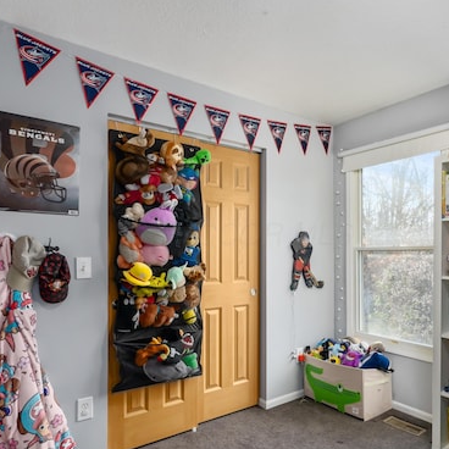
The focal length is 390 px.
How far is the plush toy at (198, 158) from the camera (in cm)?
254.1
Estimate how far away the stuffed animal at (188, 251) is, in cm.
249.8
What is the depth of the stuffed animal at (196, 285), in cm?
248.0
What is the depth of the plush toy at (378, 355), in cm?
285.4
